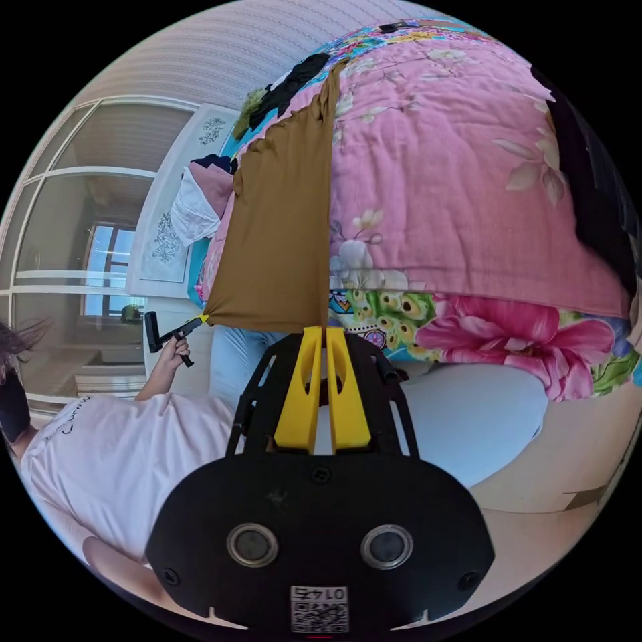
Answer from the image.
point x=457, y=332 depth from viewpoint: 16.6 cm
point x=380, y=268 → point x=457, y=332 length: 10.8 cm
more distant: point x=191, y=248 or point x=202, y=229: Point x=191, y=248
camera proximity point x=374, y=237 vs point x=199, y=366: Point x=374, y=237
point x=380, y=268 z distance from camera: 19.6 cm
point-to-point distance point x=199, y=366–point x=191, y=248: 92.1 cm
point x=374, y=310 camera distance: 22.5 cm
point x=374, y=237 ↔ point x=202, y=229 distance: 82.3 cm
